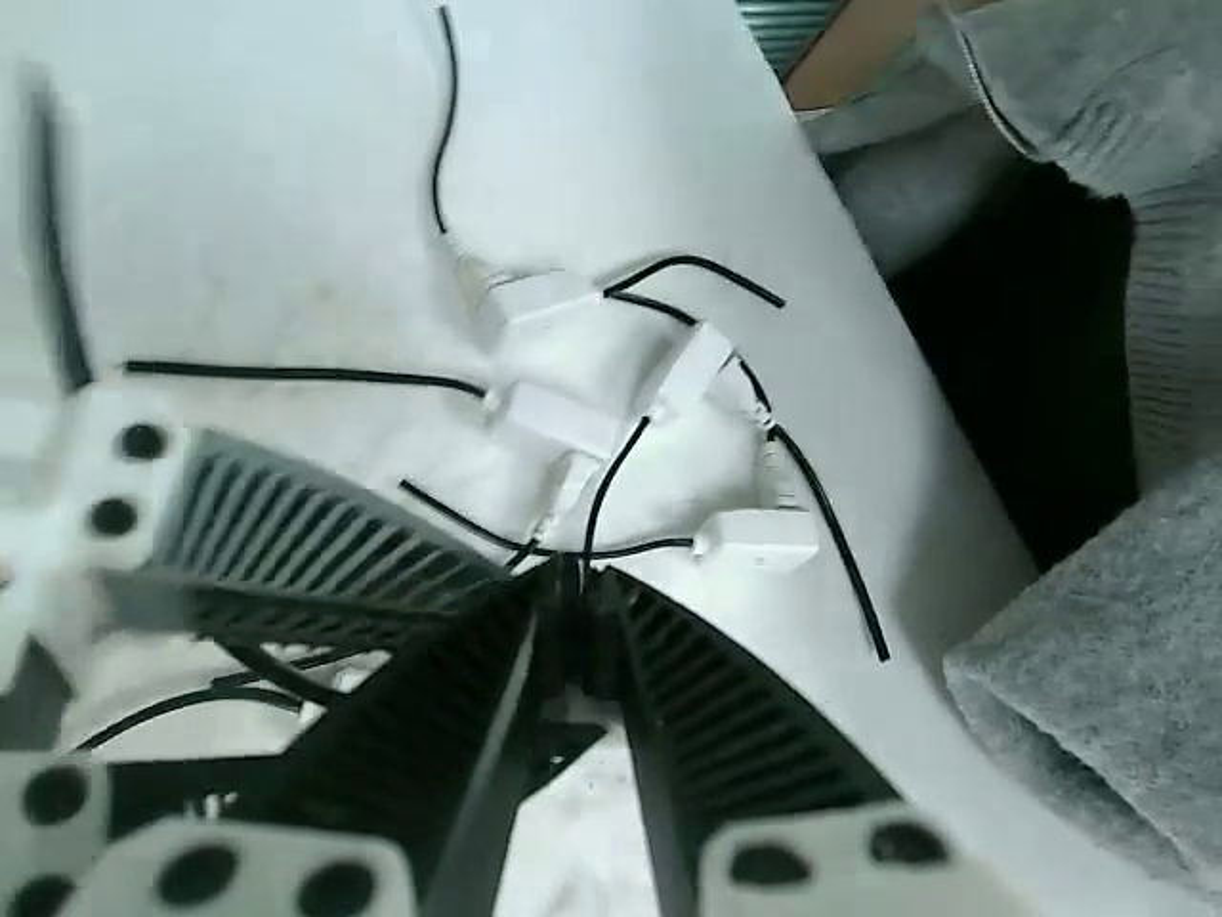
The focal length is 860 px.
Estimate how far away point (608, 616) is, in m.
0.12
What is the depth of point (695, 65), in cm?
44.8
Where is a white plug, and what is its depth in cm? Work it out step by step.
Pixel: (680, 381)
Edge pixels: (649, 415), (721, 335)
Span in pixels = √((721 − 649)² + (415 − 335)²) = 108 px
Real span ≈ 4.6 cm
Depth = focal length × real span / span in pixels = 860 × 4.6 / 108 = 36.6 cm
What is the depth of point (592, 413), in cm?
34.5
